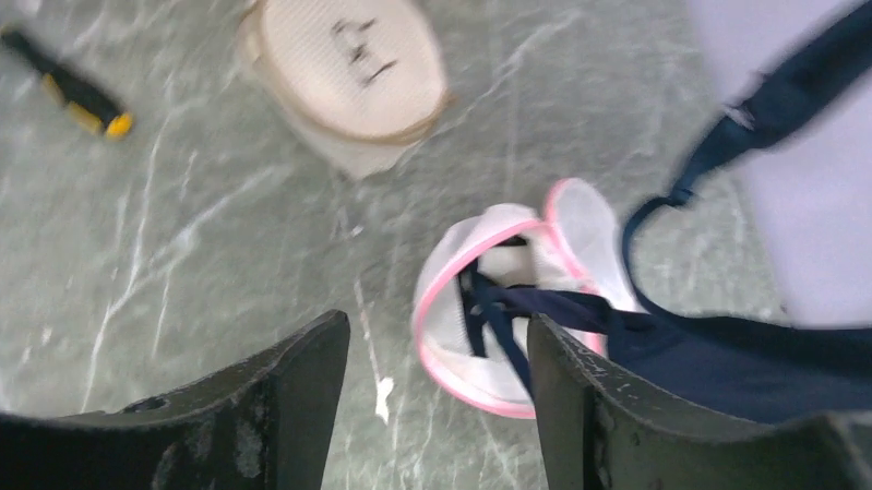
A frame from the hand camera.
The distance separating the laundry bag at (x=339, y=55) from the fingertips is 0.315 meters.
